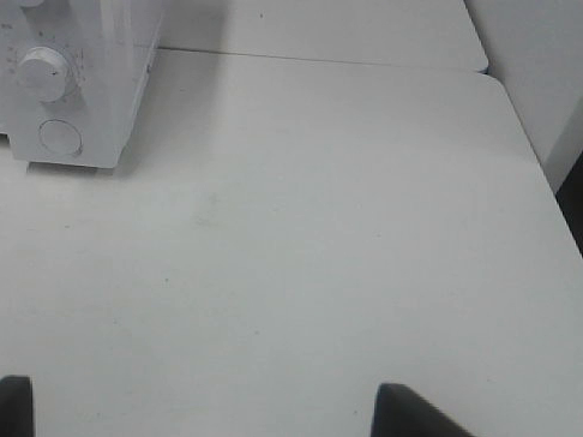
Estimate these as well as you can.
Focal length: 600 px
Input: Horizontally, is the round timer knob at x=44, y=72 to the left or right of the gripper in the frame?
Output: Left
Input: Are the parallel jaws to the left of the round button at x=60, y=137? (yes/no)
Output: No
